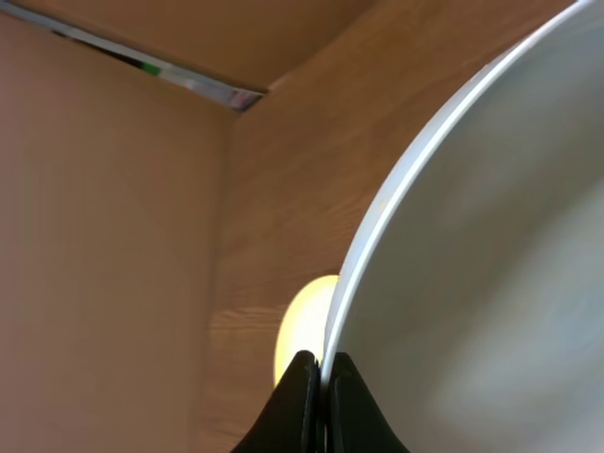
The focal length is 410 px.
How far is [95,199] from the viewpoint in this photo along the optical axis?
65.7 cm

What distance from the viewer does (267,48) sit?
668 millimetres

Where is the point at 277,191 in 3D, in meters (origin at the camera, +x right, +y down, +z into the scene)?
(-0.036, -0.053, 0.628)

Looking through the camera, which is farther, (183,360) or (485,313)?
(183,360)

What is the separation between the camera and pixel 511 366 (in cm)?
13.4

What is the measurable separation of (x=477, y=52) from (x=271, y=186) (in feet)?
1.189

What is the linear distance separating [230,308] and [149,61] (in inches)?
18.50

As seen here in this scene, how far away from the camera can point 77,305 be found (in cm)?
61.3

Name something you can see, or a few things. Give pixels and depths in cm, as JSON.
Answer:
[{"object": "white plate", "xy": [548, 252], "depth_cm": 12.2}]

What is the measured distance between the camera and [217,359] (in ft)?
2.212

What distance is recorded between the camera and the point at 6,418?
544 millimetres

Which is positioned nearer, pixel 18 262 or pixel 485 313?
pixel 485 313

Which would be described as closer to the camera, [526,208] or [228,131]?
[526,208]

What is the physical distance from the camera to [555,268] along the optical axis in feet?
0.408

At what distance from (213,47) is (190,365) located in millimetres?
529

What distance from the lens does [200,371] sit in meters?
0.691

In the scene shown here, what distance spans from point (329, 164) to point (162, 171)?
1.114ft

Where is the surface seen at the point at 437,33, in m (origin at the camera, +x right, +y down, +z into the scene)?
(0.141, -0.200, 0.416)
